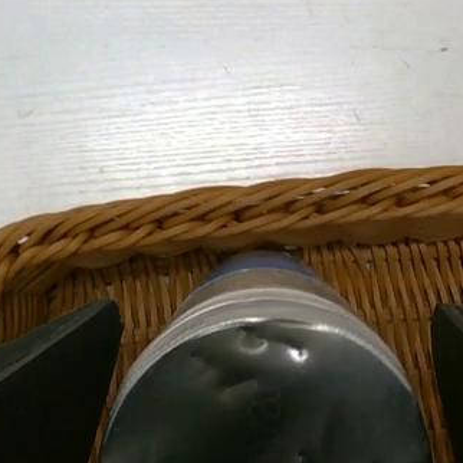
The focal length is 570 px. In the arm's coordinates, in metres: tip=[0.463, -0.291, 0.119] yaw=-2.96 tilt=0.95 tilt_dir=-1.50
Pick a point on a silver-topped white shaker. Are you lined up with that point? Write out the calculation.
Silver-topped white shaker: pixel (268, 440)
Where the gripper would land if it went straight down: (272, 314)
Offset right in the image ≈ -0.006 m
Offset up in the image ≈ -0.017 m
Image right, in the arm's axes = (cos(yaw), sin(yaw)) = (cos(-2.96), sin(-2.96)) = (-0.984, -0.181)
Image up, in the arm's axes = (-sin(yaw), cos(yaw)) = (0.181, -0.984)
Move = offset right · image right + offset up · image up = -0.006 · (-0.984, -0.181) + (-0.017) · (0.181, -0.984) = (0.003, 0.018) m
New position = tip + move = (0.463, -0.291) + (0.003, 0.018) = (0.466, -0.273) m
Distance to move = √(0.003² + 0.018²) = 0.018 m
Lined up (within 0.02 m)? 0.018 < 0.02, so yes
